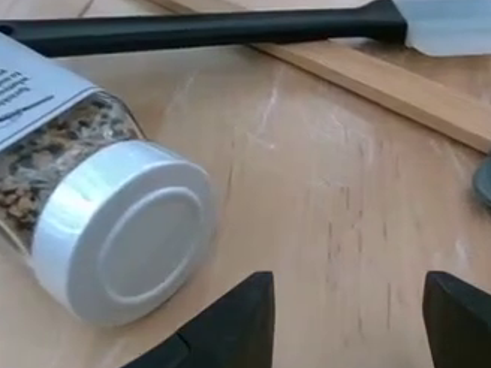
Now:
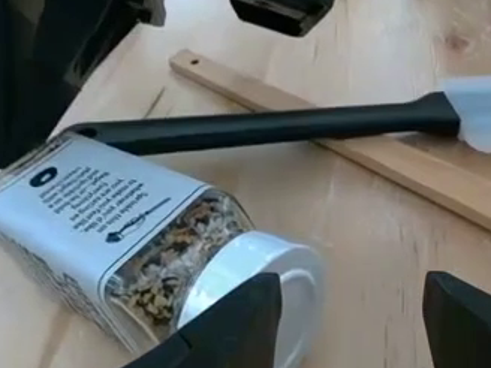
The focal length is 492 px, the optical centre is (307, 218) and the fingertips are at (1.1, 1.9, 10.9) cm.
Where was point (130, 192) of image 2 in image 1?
[12, 85]
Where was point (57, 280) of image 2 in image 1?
out of view
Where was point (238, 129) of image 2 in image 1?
[167, 25]
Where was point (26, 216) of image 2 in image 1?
out of view
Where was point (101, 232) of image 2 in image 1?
out of view
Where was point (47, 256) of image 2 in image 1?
out of view
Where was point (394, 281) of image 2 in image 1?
[338, 180]
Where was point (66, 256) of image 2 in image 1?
out of view
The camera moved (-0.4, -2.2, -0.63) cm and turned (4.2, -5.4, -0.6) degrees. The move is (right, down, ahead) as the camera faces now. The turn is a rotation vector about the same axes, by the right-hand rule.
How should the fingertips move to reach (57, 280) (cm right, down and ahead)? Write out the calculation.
In image 1: out of view, so can't triangulate
Depth by eye: about 13.9 cm
Right of the camera = (x - centre x) * depth / focal length = (57 - 307) * 13.9 / 492 = -7.1 cm
Down from the camera = (y - centre y) * depth / focal length = (280 - 218) * 13.9 / 492 = 1.8 cm
From the fingertips = (right, down, depth) - fingertips = (-7.1, 1.8, 13.9) - (1.1, 1.9, 10.9) = (-8.2, -0.1, 3.0) cm
Would the fingertips close on that exact spot? no
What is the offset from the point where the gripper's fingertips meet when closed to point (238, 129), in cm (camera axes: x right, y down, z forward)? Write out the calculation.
In image 1: (167, 25)
Lens distortion: small
Without the rotation = (167, 25) rotated by (-4.2, 5.4, 0.6) degrees = (221, 68)
Parallax in y = 68 - 129 = -61 px
Pixels from centre = 68 - 218 = -150 px
Depth = (focal length * move down - pixels from centre * move ahead) / parallax = (492 * (-2.2) - (-150) * (-0.63)) / (-61) = (-1082.4 - 94.5) / (-61) = -1176.9 / (-61) = 19.3 cm
Right of the camera = (x - centre x) * depth / focal length = (238 - 307) * 19.3 / 492 = -2.7 cm
Down from the camera = (y - centre y) * depth / focal length = (129 - 218) * 19.3 / 492 = -3.5 cm
From the fingertips = (right, down, depth) - fingertips = (-2.7, -3.5, 19.3) - (1.1, 1.9, 10.9) = (-3.8, -5.4, 8.4) cm
Would the fingertips close on that exact spot? no
